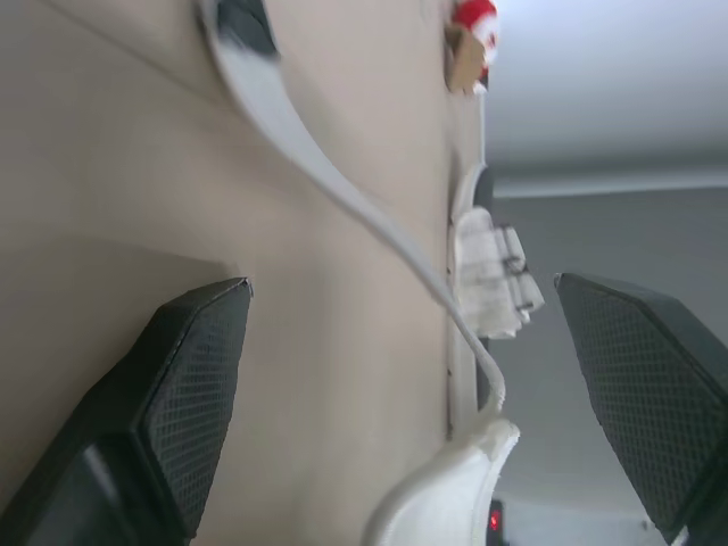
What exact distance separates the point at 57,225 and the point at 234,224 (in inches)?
1.48

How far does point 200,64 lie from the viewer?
8.8 cm

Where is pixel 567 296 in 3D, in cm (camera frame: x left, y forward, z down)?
(-4.5, 9.9, 0.6)

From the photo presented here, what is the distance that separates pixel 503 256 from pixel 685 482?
30.7cm

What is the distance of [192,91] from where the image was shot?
0.283ft

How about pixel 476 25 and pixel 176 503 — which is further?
pixel 476 25

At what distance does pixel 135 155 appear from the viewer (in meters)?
0.077

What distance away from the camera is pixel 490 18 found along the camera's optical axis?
1.359ft

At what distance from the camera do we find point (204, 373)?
0.236 feet

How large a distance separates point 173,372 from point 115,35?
55 millimetres

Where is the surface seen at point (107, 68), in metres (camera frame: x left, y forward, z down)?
(0.042, 0.071, -0.032)

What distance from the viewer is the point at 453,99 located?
408mm

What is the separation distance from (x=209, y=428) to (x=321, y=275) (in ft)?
0.213

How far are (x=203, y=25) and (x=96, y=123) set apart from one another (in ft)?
0.108

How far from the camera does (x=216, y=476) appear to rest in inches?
3.40

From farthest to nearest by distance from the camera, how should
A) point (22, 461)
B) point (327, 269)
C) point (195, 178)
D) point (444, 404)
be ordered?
point (444, 404) → point (327, 269) → point (195, 178) → point (22, 461)

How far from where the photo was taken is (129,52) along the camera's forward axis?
75mm

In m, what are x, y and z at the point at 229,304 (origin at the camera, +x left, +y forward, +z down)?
(0.026, 0.084, 0.007)

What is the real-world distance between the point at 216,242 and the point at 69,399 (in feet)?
0.135

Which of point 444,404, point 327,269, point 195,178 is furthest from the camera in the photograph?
point 444,404

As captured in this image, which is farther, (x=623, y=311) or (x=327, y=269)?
(x=327, y=269)

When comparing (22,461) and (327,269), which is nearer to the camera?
(22,461)

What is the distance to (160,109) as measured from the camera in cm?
8.1
